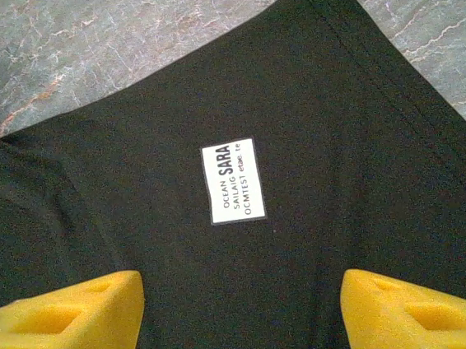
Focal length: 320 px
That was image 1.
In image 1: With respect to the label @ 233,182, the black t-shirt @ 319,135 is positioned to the right in the frame.
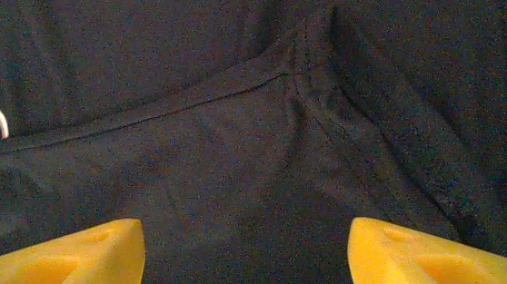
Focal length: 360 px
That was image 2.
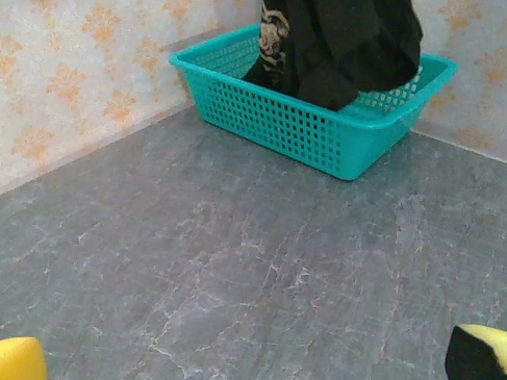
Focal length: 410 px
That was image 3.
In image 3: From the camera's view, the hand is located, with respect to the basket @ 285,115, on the left.
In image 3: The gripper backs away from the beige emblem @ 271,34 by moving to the left.
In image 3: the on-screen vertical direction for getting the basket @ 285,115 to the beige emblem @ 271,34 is up
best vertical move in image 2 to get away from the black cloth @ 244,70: down
